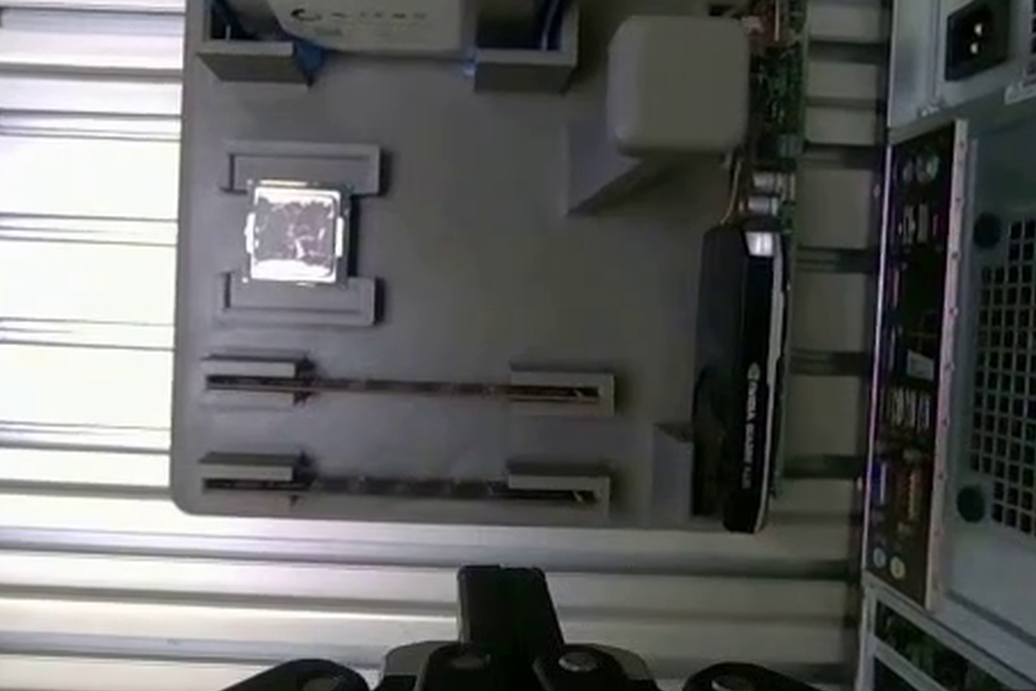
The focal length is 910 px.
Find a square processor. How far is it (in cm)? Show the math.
Position in the image: (293, 222)
Edge pixels: (245, 233), (347, 233)
Span in the image = 347 - 245 = 102 px
True span ≈ 3.6 cm
Depth = focal length * true span / span in the image = 910 * 3.6 / 102 = 32.1 cm
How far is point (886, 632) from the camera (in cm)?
31.2
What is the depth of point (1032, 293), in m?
0.245
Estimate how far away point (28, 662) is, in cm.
34.0
